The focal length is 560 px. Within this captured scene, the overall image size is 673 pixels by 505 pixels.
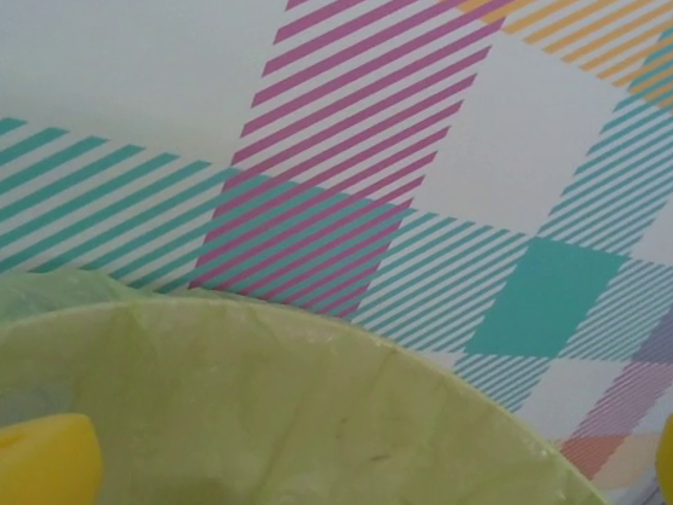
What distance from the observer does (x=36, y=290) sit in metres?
0.179

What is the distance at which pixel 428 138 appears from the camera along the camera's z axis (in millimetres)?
244

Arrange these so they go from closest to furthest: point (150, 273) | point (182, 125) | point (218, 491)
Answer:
point (182, 125) < point (150, 273) < point (218, 491)

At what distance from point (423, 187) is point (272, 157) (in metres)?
0.074

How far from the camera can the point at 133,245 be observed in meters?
0.227

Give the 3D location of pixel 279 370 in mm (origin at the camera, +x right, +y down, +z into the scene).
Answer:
(-23, 48, 233)

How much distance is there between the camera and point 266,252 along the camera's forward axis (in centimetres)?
25.1

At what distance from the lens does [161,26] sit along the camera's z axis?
0.603 feet

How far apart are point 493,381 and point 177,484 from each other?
214 mm

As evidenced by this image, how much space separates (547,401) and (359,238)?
0.800ft

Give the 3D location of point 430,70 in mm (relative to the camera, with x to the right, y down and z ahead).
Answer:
(39, -75, 225)

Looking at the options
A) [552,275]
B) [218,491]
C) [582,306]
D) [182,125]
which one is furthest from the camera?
[582,306]

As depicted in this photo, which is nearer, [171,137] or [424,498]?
[171,137]

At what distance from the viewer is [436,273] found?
0.294 meters

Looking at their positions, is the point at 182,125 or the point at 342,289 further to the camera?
the point at 342,289

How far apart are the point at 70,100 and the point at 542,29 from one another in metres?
0.186

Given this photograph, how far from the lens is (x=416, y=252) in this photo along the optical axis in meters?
0.281

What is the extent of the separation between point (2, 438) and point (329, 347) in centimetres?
15.4

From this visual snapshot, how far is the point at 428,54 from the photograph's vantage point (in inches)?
8.66

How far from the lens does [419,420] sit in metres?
0.241

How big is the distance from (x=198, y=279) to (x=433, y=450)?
126 millimetres

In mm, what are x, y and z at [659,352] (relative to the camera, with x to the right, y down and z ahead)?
(261, 81, 436)

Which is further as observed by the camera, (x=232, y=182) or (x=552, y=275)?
(x=552, y=275)
